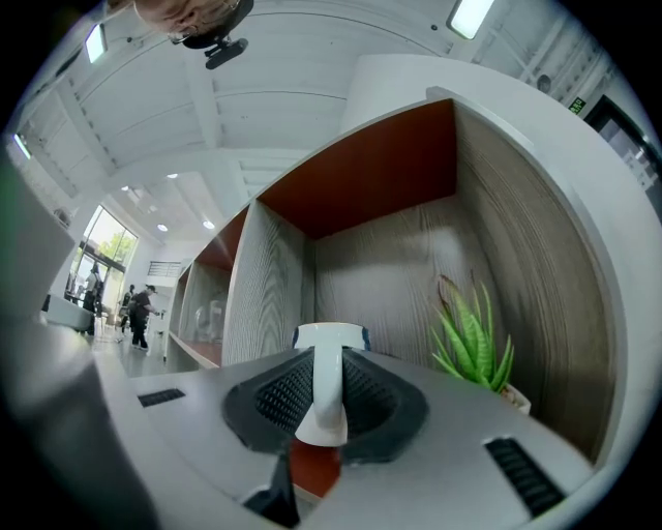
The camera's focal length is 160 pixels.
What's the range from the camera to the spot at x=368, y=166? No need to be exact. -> approx. 6 inches
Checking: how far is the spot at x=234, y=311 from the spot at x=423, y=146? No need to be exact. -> approx. 10 inches
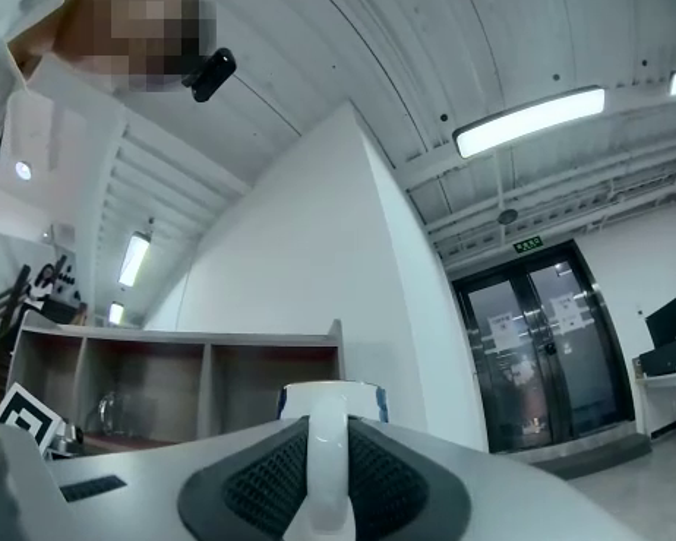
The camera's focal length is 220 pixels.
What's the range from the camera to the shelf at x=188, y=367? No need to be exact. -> approx. 17 inches
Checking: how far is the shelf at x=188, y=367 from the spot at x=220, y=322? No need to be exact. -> approx. 28 inches
